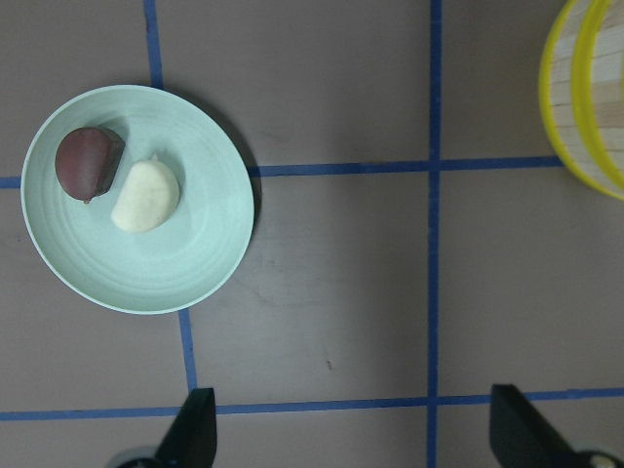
Operator: How far does the camera sit from the spot at pixel (159,380)?
Robot: 456mm
Operator: Depth estimate for the spot at pixel (140,259), please.
Robot: 424mm
Operator: What depth would a depth sensor at the camera report for the spot at pixel (391,233)?
Robot: 424mm
Operator: From the camera's point of view, is the spot at pixel (346,334) more than 200mm away? Write 1 for yes and 0 for no.
Robot: 1
Operator: How far away does the spot at pixel (517,276) sit from the point where this was shot?
Robot: 434mm
Operator: The spot at pixel (159,380) from the spot at pixel (74,84), distance?
Robot: 291mm
Operator: For the log: distance between the spot at pixel (517,276) and the spot at pixel (377,235)?
Robot: 141mm
